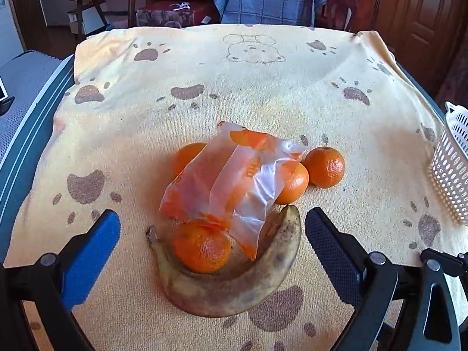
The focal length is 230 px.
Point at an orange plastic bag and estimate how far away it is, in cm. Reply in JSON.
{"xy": [229, 187], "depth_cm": 13.1}
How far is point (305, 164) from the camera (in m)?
0.192
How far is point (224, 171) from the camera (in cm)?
13.6
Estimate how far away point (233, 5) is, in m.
1.180
